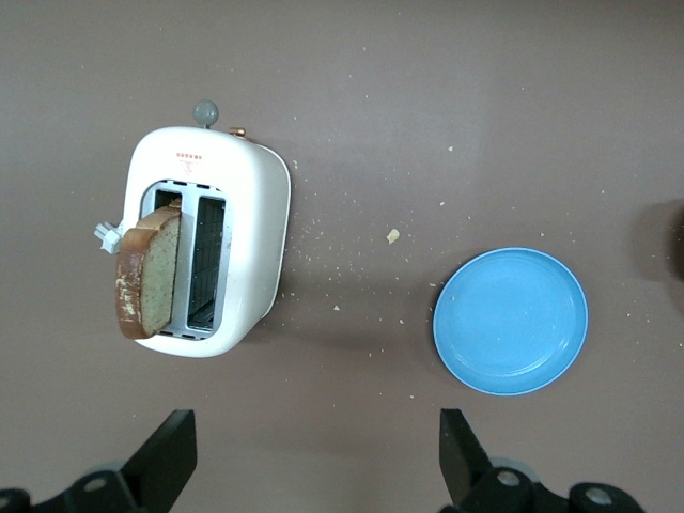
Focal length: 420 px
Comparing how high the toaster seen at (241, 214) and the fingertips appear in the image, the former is higher.
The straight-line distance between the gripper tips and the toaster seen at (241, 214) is 25.7 cm.
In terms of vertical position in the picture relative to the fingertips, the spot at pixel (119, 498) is further down.
